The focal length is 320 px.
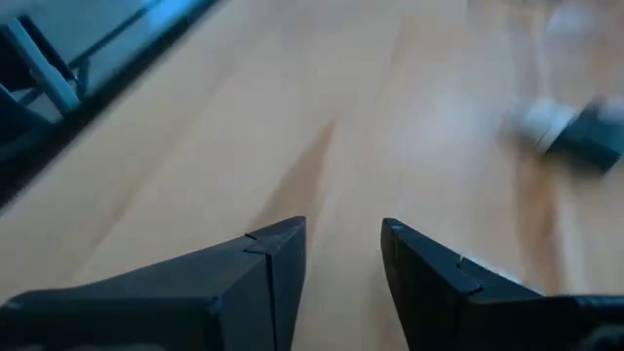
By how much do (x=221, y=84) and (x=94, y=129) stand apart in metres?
0.072

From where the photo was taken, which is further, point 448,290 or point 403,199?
point 403,199

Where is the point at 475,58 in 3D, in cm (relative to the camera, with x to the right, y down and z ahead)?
(9.7, -7.2, 19.4)

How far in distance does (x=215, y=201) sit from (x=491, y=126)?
5.50 inches

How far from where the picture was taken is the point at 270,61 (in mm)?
198

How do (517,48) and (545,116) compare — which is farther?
(517,48)

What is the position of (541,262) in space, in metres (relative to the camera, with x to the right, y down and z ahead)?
(0.084, 0.033, 0.118)

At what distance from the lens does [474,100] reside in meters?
0.172

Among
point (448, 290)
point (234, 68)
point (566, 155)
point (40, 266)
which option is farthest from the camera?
point (234, 68)

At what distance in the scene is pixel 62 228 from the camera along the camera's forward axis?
132 millimetres

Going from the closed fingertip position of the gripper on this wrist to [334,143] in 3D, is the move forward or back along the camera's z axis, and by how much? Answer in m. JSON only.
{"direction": "forward", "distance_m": 0.047}

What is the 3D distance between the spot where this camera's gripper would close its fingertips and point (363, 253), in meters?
0.019

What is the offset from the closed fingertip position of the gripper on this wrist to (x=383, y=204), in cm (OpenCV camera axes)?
(1.7, -0.7, 2.6)

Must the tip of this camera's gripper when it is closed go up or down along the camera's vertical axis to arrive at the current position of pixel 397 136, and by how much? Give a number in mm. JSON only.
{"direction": "up", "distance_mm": 38}

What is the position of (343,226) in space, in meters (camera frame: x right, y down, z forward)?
(0.010, 0.021, 0.129)

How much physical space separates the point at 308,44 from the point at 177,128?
0.101m

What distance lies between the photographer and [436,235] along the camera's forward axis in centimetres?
12.6

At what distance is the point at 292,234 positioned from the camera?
90 millimetres

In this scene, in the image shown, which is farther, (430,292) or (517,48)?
(517,48)

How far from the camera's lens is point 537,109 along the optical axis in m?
0.152

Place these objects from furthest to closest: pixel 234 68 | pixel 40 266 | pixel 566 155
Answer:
pixel 234 68 → pixel 566 155 → pixel 40 266

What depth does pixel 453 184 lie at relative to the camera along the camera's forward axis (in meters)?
0.140

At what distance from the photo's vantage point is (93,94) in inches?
7.22

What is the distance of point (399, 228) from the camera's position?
0.096 meters

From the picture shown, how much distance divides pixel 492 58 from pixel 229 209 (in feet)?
0.591

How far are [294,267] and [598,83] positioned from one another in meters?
0.206

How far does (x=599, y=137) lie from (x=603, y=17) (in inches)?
5.88
